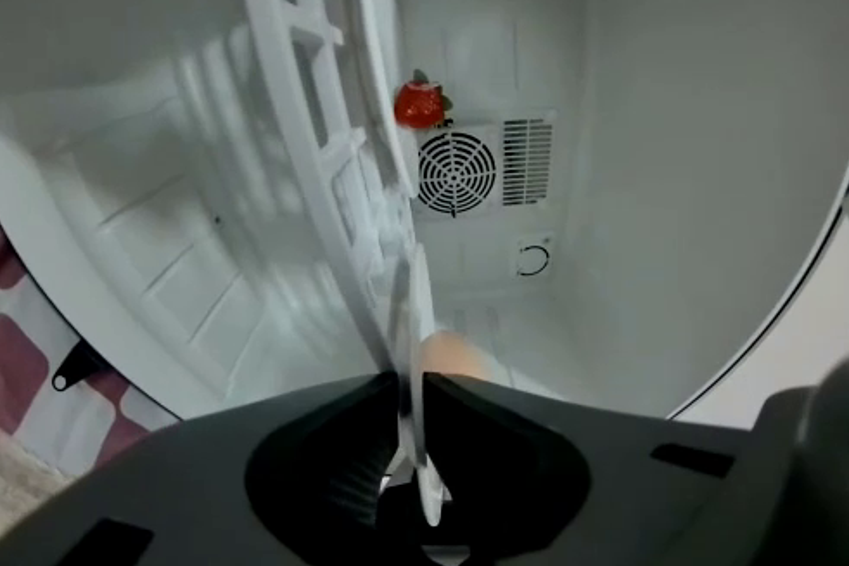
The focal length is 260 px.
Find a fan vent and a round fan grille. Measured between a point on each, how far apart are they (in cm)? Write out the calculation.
Fan vent: pixel (528, 141), depth ~ 22.0 cm
Round fan grille: pixel (455, 161), depth ~ 22.6 cm
Gap in the image plane ~ 7.2 cm
Depth gap = 22.6 - 22.0 = 0.6 cm
Total distance = sqrt(gap in the image plane**2 + depth gap**2) = sqrt(7.2**2 + 0.6**2) = 7.2 cm
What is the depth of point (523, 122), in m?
0.211
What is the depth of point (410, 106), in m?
0.154
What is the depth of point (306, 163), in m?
0.061
